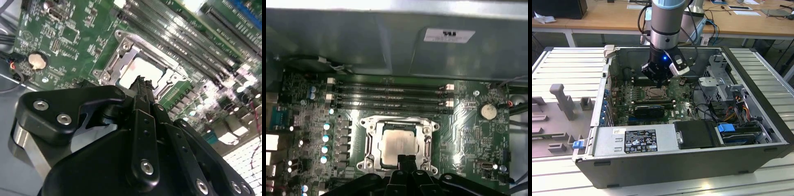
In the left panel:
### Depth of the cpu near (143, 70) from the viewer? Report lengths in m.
The depth is 0.189 meters.

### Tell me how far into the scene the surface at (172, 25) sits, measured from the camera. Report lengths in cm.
Roughly 16.5 centimeters.

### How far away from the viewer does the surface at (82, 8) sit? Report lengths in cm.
Roughly 16.0 centimeters from the viewpoint.

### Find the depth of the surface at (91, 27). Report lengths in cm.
Close to 17.1 centimeters.

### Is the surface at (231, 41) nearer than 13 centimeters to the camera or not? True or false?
false

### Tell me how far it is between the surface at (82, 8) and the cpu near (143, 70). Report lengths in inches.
Estimated: 3.5 inches.

